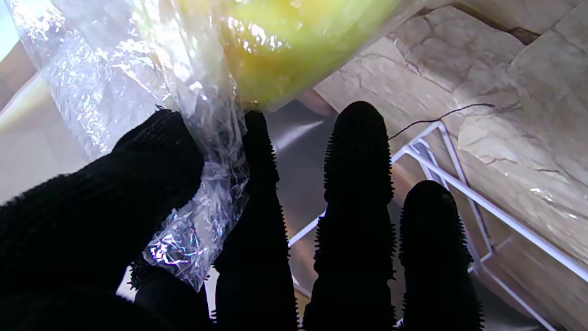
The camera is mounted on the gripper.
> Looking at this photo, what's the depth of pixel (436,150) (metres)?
I'd estimate 0.290 metres.
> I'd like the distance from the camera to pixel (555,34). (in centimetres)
Pixel (555,34) sits about 11.9 centimetres away.
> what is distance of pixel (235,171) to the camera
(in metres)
Somewhere near 0.104 metres.
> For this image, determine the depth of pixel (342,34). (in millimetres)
Roughly 98 millimetres.
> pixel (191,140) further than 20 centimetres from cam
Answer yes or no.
no
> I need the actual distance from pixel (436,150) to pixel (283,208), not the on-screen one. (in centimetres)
Somewhere around 29.7 centimetres.
